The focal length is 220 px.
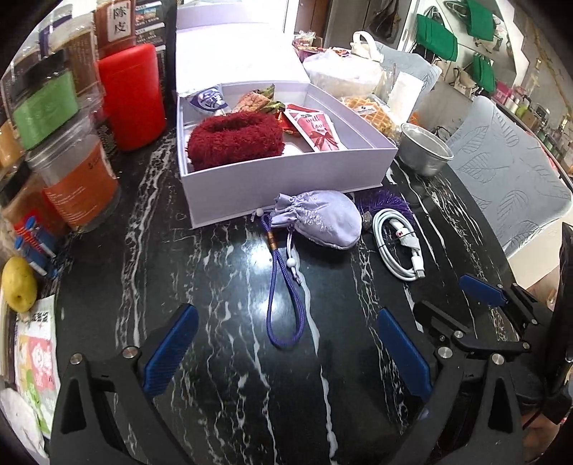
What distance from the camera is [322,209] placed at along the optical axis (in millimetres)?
165

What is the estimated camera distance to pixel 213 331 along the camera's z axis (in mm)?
139

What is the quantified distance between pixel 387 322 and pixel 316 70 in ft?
1.25

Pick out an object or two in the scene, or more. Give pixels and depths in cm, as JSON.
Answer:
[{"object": "white box", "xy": [287, 179], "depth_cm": 18.3}, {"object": "lilac pouch", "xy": [319, 218], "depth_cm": 16.4}, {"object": "bench", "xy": [222, 358], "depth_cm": 13.0}]

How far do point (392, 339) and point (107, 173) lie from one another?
0.27 meters

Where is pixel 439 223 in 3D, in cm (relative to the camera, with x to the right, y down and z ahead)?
(19.9, -2.4, 23.2)

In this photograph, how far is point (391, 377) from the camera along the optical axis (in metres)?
0.13

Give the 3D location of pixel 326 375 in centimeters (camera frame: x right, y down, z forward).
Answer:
(2.9, 9.2, 13.1)

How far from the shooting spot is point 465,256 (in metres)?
0.21

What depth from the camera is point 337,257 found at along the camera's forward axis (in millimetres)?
185

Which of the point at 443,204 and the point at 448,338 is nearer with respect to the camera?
the point at 448,338

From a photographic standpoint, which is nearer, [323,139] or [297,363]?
[297,363]

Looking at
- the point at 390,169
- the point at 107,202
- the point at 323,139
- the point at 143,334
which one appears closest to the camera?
the point at 143,334

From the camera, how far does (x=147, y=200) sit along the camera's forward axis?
196 millimetres

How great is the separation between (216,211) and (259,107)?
0.14m

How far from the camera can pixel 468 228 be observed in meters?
0.24

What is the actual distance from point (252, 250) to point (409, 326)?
13.1 cm

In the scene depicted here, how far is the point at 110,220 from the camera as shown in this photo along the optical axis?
0.578ft
